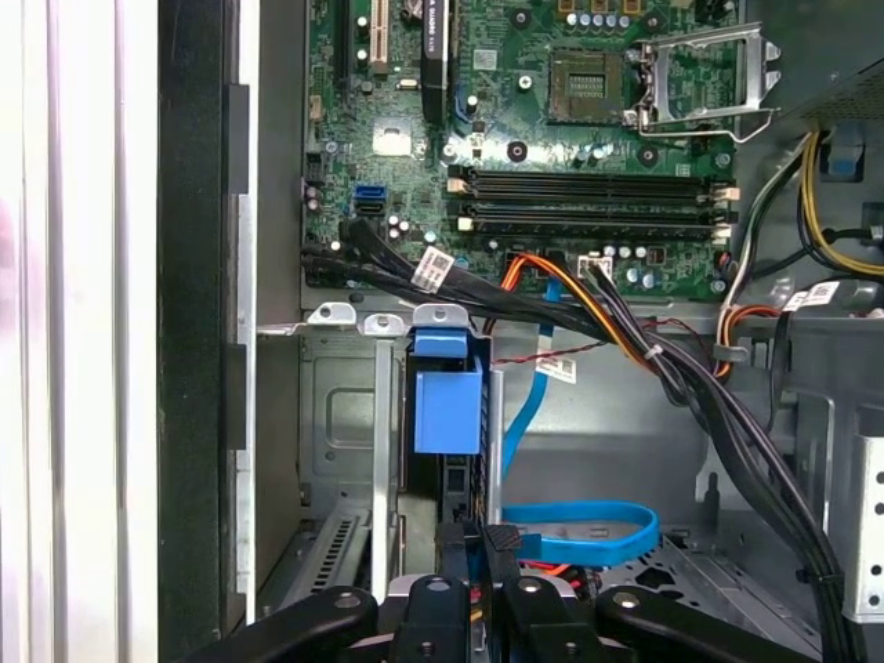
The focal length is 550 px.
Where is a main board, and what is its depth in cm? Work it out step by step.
Location: (492, 151)
Edge pixels: (308, 138), (732, 151)
Size in pixels = sqrt((732 - 308)**2 + (151 - 138)**2) = 424 px
Actual size ~ 24.3 cm
Distance = focal length * actual size / size in pixels = 550 * 24.3 / 424 = 31.5 cm
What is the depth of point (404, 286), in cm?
25.6
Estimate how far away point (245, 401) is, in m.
0.17
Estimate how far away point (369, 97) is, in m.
0.31
